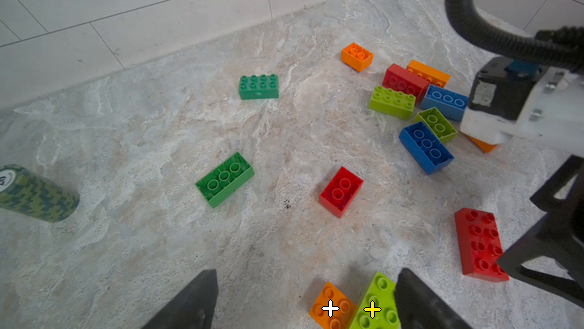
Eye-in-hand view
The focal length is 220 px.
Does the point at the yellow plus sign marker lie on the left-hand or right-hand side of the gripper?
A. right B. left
A

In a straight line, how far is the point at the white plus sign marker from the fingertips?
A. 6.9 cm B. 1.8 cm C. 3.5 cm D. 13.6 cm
D

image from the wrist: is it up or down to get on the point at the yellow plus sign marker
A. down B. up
A

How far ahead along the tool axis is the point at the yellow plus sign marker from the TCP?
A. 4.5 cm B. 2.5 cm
A

